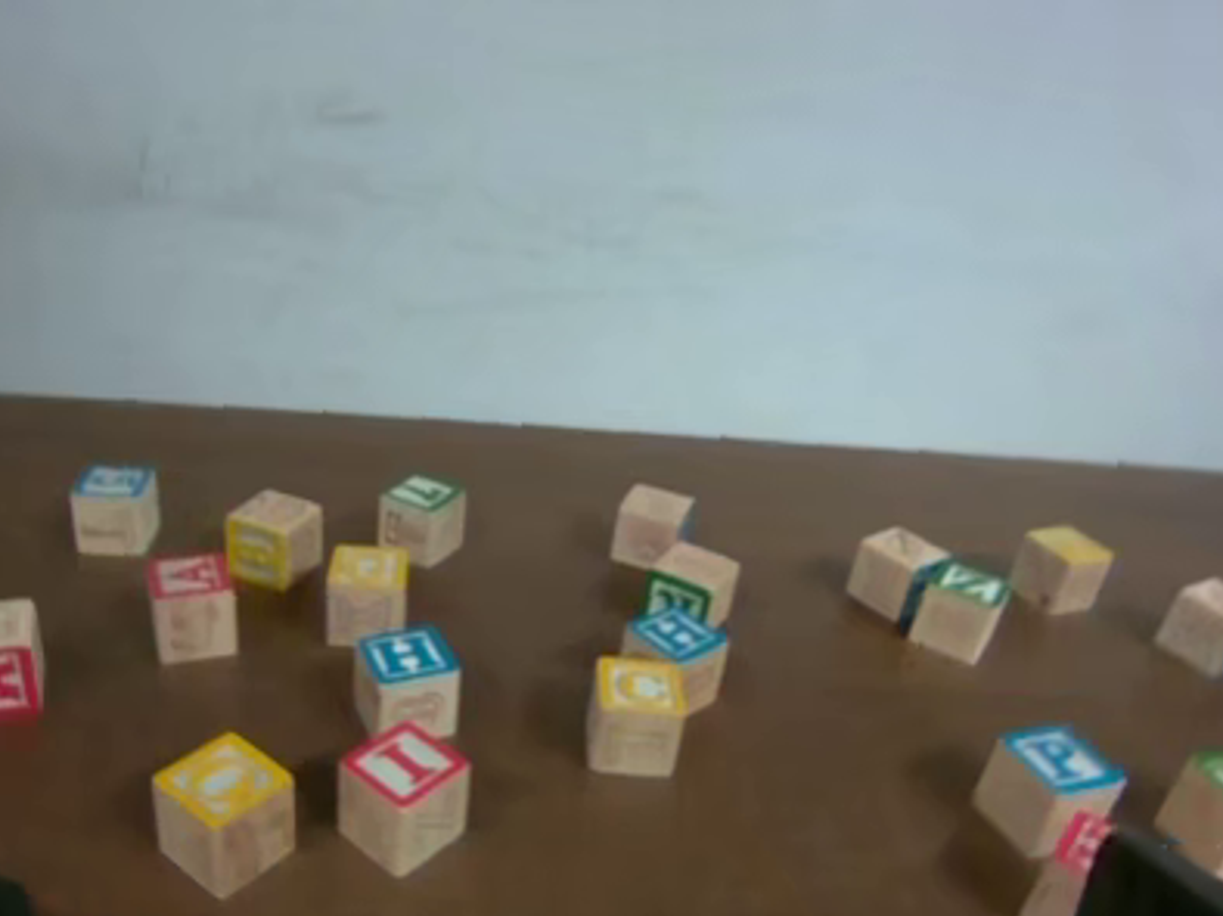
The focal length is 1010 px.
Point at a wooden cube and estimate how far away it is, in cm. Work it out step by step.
Location: (408, 774)
Endpoints: (350, 755), (455, 837)
Apparent size = sqrt((455 - 350)^2 + (837 - 755)^2) = 133 px
Physical size: about 4.4 cm
Depth = focal length * physical size / apparent size = 1010 * 4.4 / 133 = 33.4 cm
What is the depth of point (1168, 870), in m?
0.08
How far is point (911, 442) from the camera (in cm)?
66.0
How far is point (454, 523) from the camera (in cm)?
48.4
